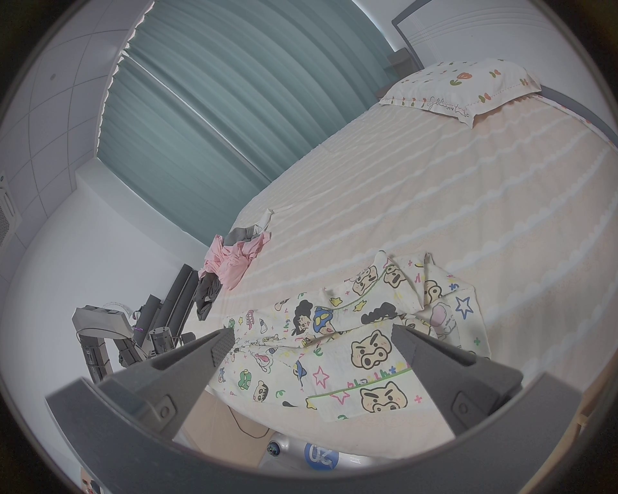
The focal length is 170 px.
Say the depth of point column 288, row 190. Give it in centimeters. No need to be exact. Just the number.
90
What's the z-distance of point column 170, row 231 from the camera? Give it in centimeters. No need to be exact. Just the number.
209
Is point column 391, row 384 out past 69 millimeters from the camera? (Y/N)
Y
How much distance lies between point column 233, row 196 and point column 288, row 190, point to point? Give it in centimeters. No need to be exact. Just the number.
126
